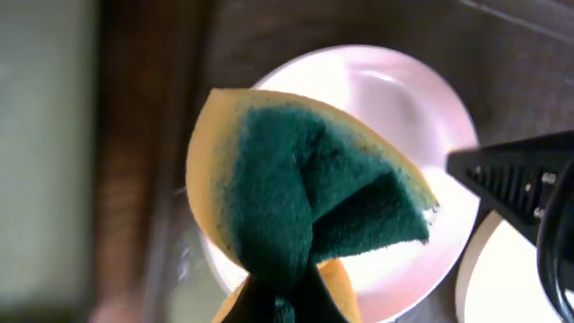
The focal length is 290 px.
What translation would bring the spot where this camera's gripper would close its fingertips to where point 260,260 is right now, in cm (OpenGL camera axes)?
(-0.6, 0.9, 2.3)

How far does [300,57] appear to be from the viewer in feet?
0.582

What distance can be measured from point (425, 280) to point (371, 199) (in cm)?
18.0

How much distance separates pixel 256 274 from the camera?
2.87 inches

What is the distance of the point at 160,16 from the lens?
0.159m

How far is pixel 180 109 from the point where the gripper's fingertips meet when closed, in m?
0.116

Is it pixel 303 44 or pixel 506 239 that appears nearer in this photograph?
pixel 303 44

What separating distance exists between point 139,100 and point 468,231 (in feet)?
0.820

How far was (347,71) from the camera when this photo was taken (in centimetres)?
18.7

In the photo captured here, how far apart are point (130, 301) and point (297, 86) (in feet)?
0.560

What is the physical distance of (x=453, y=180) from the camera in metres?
0.219

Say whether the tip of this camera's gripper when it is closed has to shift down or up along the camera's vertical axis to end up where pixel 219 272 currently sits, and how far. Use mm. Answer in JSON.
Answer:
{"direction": "down", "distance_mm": 39}

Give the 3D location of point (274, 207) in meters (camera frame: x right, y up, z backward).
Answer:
(-0.003, -0.011, -0.073)

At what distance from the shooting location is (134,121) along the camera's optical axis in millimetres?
164

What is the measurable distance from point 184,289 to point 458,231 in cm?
20.6

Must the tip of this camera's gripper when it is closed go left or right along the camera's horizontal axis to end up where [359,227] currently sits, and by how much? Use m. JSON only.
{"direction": "right", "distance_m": 0.021}

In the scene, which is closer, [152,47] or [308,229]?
[308,229]

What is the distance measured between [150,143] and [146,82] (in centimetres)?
3.4

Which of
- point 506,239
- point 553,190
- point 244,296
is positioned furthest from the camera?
point 506,239

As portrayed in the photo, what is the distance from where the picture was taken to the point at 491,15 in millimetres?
206

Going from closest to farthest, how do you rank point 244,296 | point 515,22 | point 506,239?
point 244,296 → point 515,22 → point 506,239

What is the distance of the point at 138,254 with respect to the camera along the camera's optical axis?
0.178 m

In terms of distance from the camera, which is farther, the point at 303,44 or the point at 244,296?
the point at 303,44

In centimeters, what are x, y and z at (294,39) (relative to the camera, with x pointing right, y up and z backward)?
(0.4, 7.4, -17.7)

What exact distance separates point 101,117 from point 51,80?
0.029 metres

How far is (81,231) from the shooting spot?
16.7 centimetres

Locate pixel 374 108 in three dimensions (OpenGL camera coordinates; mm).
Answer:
(59, 37, -196)
